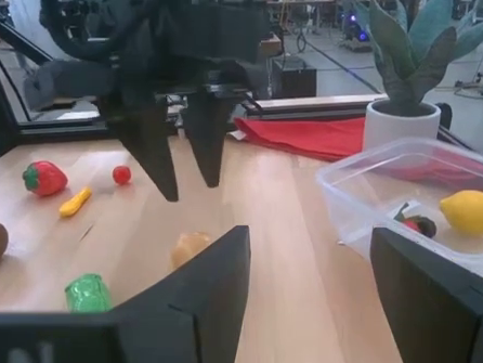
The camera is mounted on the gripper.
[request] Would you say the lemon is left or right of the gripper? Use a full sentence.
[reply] In this image, the lemon sits on the gripper's right.
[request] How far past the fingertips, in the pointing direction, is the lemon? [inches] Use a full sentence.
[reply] Counting only the direction the gripper points, the lemon is ahead of the jaw tips by 8.2 in.
